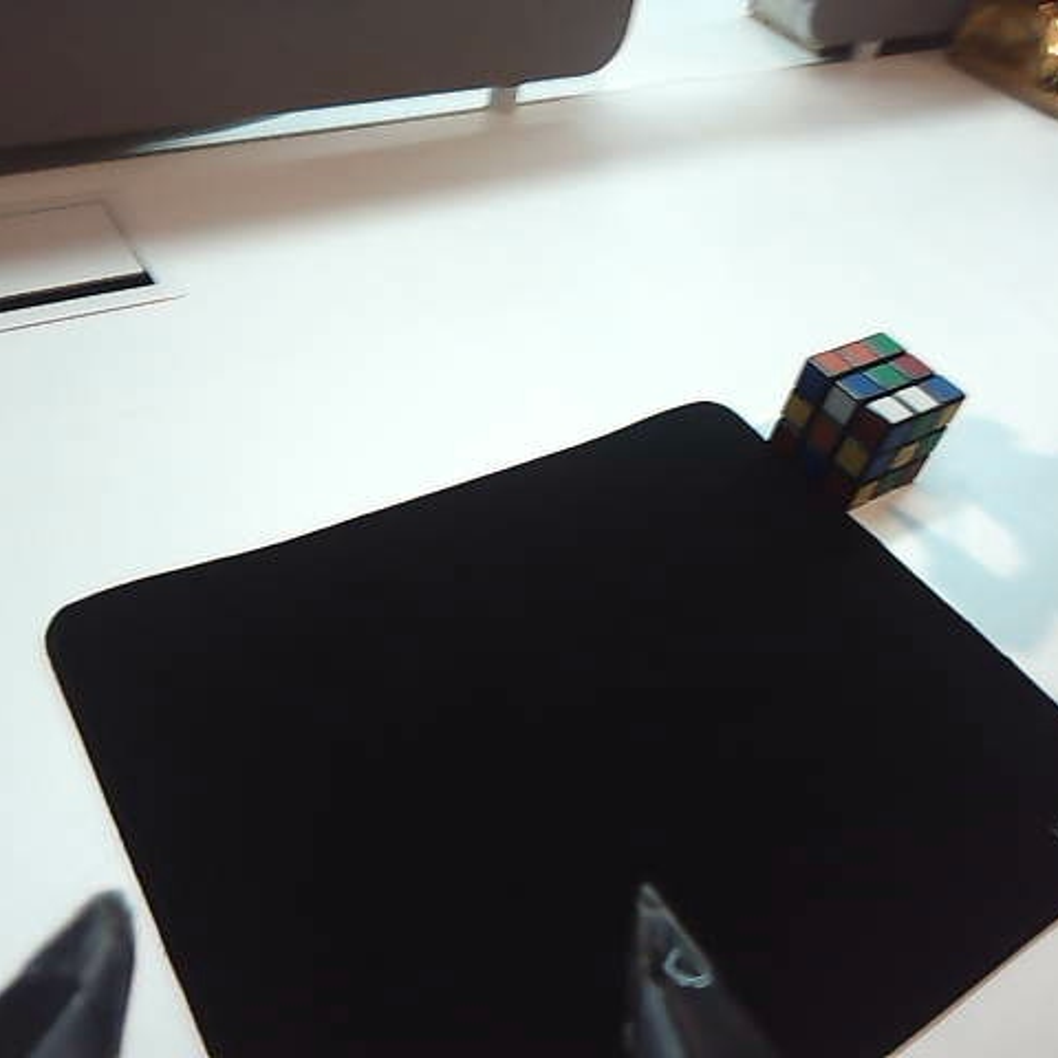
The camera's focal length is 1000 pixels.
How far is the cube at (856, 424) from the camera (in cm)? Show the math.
Physical size ≈ 7.6 cm
Endpoints: (814, 480), (909, 356)
Size in the image = √((909 - 814)² + (480 - 356)²) = 156 px
Distance = focal length · physical size / size in the image = 1000 · 7.6 / 156 = 48.7 cm
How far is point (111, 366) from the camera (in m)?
0.506
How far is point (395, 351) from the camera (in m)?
0.548
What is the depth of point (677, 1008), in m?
0.081
